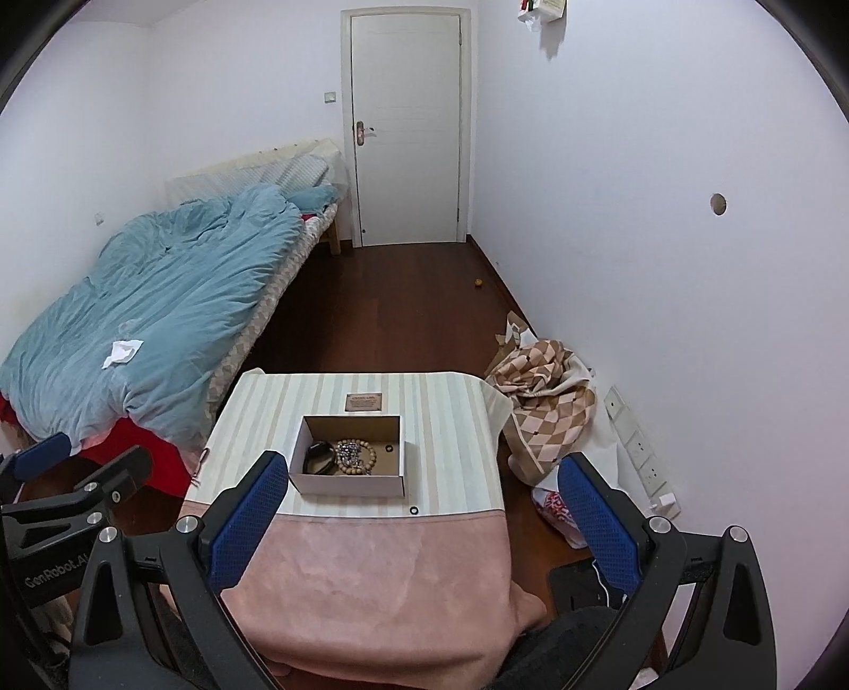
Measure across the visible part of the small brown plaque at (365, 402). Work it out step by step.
Real size ≈ 7.5 cm
Opposite edges: (346, 402), (381, 402)
Size in pixels = 381 - 346 = 35 px
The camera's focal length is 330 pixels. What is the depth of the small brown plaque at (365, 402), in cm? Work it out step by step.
Depth = focal length * real size / size in pixels = 330 * 7.5 / 35 = 70.7 cm
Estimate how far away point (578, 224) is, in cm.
96.6
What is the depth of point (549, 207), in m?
1.156
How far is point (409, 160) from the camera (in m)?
2.127
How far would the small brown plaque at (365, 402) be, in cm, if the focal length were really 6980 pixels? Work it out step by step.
Depth = focal length * real size / size in pixels = 6980 * 7.5 / 35 = 1495.7 cm
